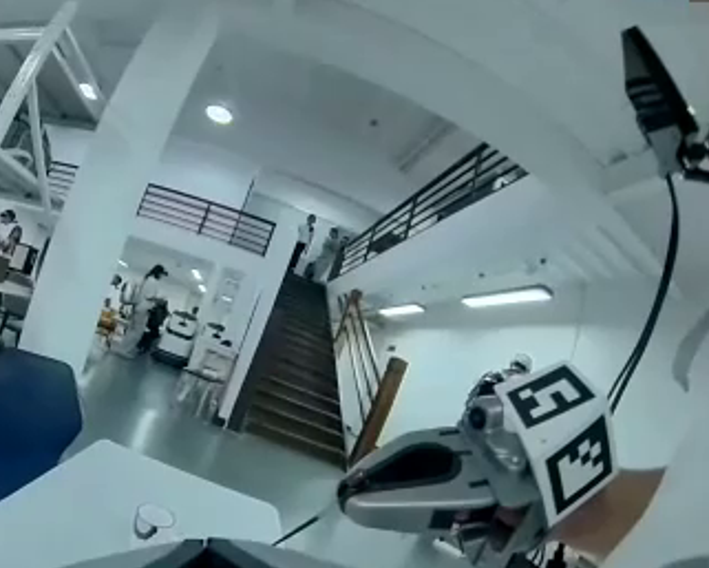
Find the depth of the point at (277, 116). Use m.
5.985

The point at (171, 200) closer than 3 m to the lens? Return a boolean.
false

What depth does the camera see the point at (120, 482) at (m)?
0.604

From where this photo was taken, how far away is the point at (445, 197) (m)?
4.390

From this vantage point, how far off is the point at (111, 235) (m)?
1.177

